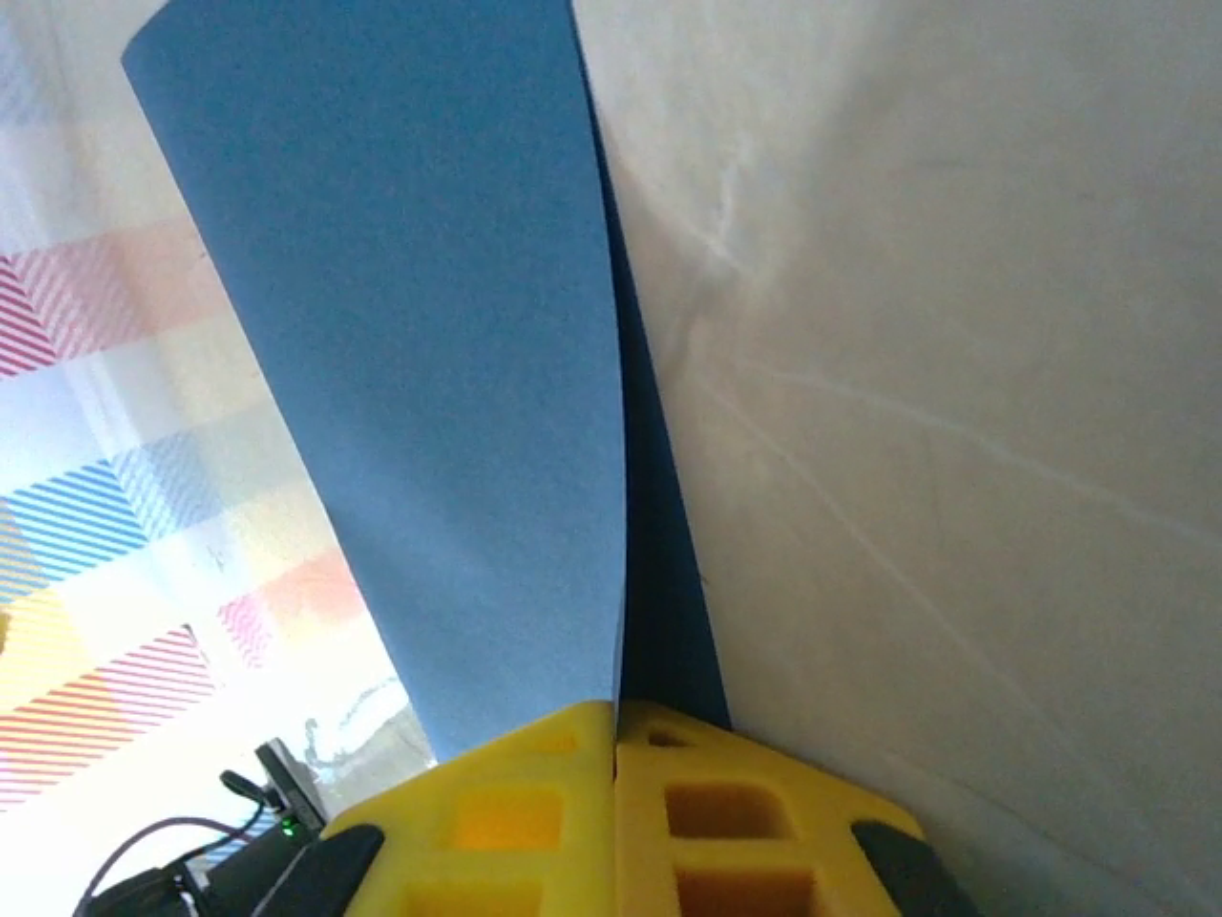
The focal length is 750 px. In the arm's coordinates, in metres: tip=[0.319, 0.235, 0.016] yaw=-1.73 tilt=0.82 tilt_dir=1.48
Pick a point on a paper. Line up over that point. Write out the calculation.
Paper: pixel (440, 344)
Spot straight below the gripper: (646, 719)
Offset right in the image ≈ -0.033 m
Offset up in the image ≈ 0.043 m
Image right, in the arm's axes = (cos(yaw), sin(yaw)) = (cos(-1.73), sin(-1.73)) = (-0.159, -0.987)
Image up, in the arm's axes = (-sin(yaw), cos(yaw)) = (0.987, -0.159)
Move = offset right × image right + offset up × image up = -0.033 × (-0.159, -0.987) + 0.043 × (0.987, -0.159) = (0.048, 0.026) m
New position = tip + move = (0.319, 0.235) + (0.048, 0.026) = (0.367, 0.261) m
Length of the move = √(0.048² + 0.026²) = 0.055 m
Lined up already (within 0.02 m)? 0.055 ≥ 0.02, so no
